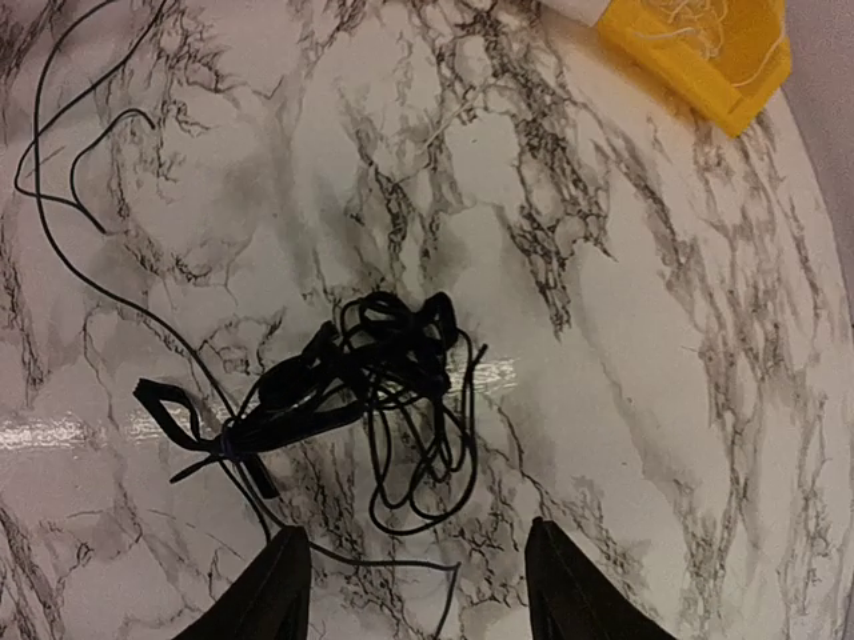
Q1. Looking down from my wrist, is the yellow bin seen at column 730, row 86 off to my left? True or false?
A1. False.

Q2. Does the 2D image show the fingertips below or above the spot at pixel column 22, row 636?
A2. Above.

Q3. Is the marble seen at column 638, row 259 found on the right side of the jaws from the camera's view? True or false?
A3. True.

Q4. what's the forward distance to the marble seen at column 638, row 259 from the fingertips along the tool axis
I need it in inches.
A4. 6.6 inches.

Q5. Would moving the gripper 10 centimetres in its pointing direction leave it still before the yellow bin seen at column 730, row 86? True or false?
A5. True.

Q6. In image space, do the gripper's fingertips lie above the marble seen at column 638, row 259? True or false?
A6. False.

